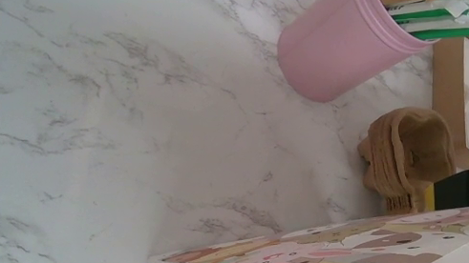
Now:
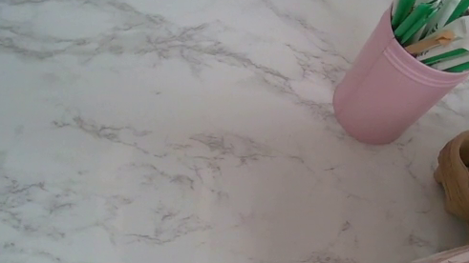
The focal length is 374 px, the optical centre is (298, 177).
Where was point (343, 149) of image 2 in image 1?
[279, 96]
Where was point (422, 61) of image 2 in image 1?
[393, 16]
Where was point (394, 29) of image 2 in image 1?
out of view
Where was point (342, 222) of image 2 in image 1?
[265, 172]
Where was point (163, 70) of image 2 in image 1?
out of view
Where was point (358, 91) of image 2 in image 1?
[312, 35]
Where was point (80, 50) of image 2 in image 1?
out of view
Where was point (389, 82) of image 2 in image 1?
[350, 32]
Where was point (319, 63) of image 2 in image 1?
out of view
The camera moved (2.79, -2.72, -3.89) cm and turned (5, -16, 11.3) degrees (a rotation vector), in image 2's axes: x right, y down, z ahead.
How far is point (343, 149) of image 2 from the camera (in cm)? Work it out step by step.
Match in image 1: (279, 96)
Lens distortion: small
Without the rotation = (279, 96) rotated by (-5, 16, -11.3) degrees = (371, 123)
Parallax in x = 371 - 343 = 28 px
Pixels from centre = 371 - 298 = 73 px
Depth = (focal length * move right - pixels from centre * move ahead) / parallax = (374 * 2.79 - 73 * (-3.89)) / 28 = (1043.46 - (-283.97)) / 28 = 1327.43 / 28 = 47.4 cm
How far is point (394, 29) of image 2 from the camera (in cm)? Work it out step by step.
Match in image 1: out of view, so can't triangulate
Depth by eye ~ 34.2 cm
